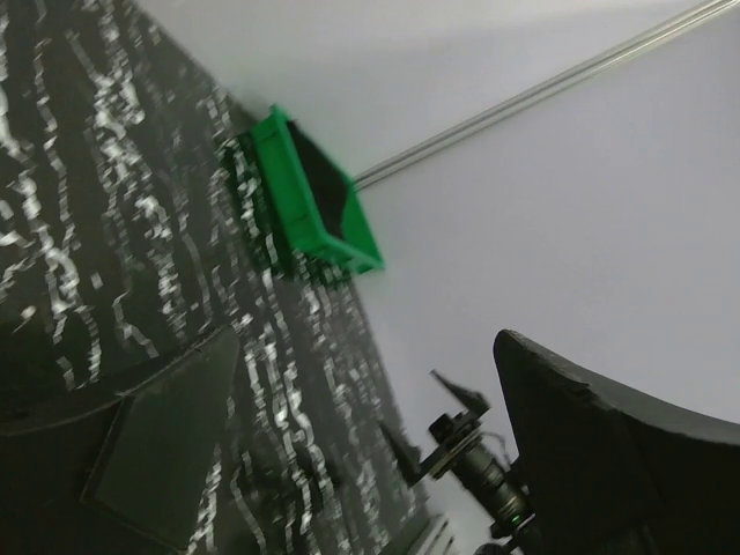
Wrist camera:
Looking at this photo, what's the depth of the spot at column 510, row 67?
(1) 87.8 centimeters
(2) 48.9 centimeters
Answer: 1
From where this photo was taken, how far away is the spot at column 259, row 389?
(1) 144.9 centimeters
(2) 258.3 centimeters
(3) 45.6 centimeters
(4) 81.3 centimeters
Answer: 3
Compute the depth of the spot at column 324, row 427 in camera coordinates.
(1) 55.4 centimeters
(2) 111.4 centimeters
Answer: 1
